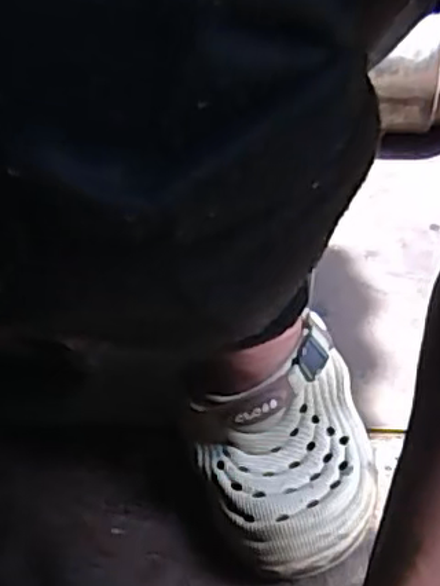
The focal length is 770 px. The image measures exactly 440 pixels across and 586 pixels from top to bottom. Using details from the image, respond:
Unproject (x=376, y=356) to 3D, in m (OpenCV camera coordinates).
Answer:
(0.128, 0.056, 0.631)

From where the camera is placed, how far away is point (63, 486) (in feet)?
1.889

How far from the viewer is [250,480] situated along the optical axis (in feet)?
1.671

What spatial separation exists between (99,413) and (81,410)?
1.5 cm

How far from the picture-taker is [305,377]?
1.656 feet

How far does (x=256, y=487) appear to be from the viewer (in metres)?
0.503

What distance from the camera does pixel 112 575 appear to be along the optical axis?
0.519m

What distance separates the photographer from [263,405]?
1.621 feet

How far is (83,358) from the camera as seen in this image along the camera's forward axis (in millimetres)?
635

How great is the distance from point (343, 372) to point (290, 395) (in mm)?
53

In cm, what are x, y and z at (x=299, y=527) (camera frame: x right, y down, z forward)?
(5.0, 15.2, 48.0)

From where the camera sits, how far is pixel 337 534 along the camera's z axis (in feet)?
1.583

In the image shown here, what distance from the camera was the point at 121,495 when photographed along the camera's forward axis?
56.9 centimetres

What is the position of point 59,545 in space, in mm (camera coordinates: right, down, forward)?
(-116, 185, 541)
